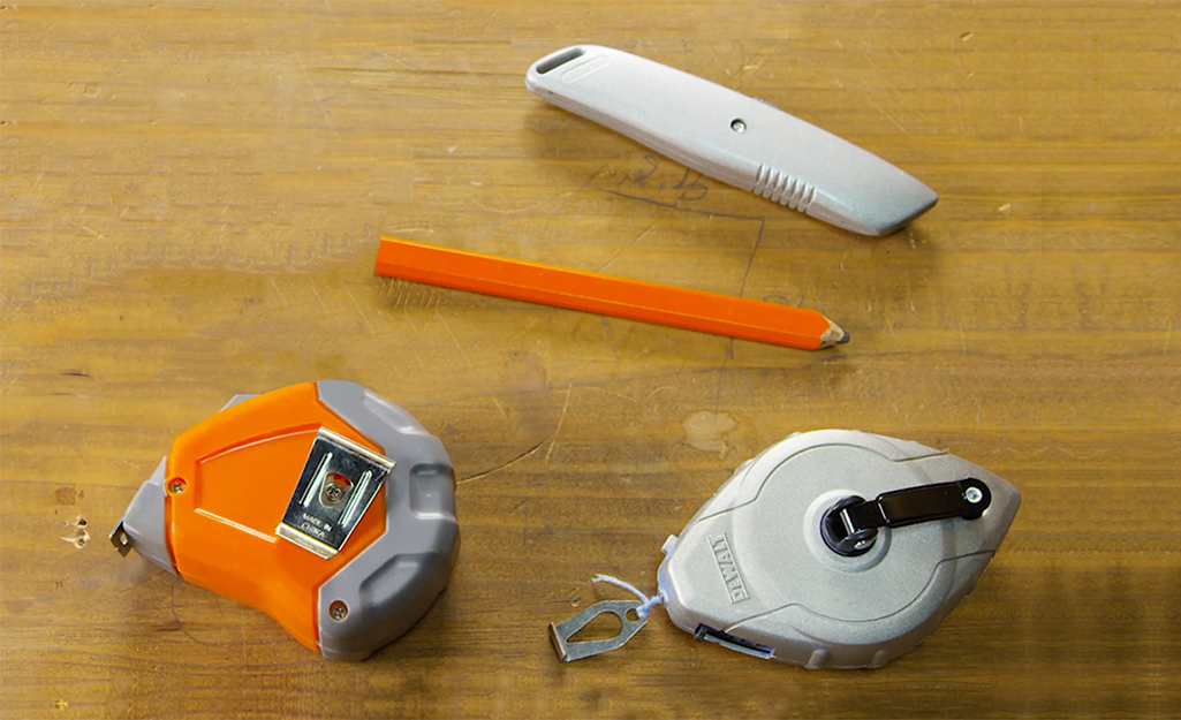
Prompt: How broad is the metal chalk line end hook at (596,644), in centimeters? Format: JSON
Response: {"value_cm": 1.7}

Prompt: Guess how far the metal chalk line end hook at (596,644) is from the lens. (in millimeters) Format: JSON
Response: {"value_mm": 527}

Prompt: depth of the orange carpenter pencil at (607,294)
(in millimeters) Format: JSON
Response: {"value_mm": 557}

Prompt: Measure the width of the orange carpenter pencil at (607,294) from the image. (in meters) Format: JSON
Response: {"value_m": 0.014}

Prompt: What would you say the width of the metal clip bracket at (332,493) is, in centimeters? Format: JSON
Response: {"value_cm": 2.5}

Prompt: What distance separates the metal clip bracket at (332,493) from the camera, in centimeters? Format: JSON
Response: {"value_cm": 50.0}

